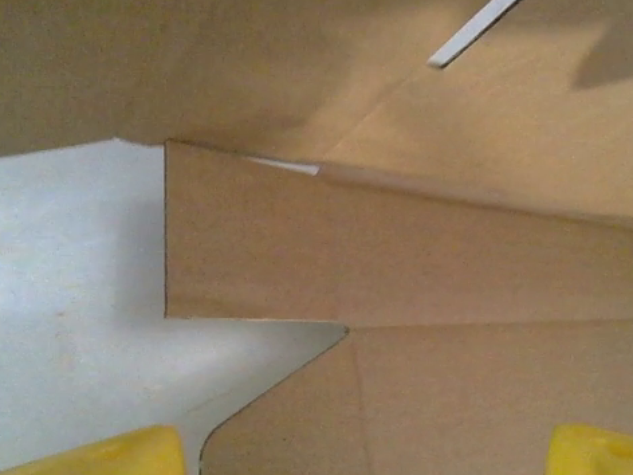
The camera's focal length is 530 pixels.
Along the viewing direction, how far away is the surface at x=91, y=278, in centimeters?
15.3 cm
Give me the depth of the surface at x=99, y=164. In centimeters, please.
16.0 cm
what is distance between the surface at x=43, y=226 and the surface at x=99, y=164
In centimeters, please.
2.4 cm
